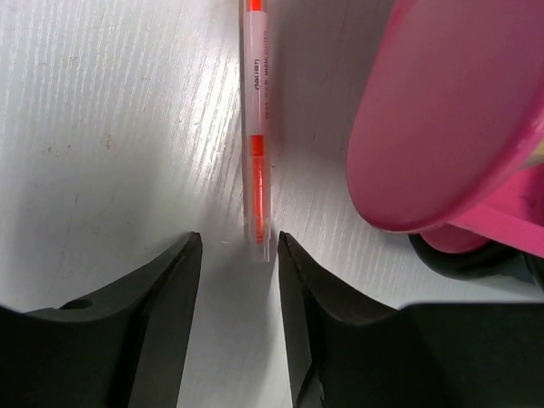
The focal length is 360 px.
After a 10 cm push forward along its pointing axis, is the end effector still shy of the thin orange pen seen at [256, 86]? (yes/no)
Answer:
no
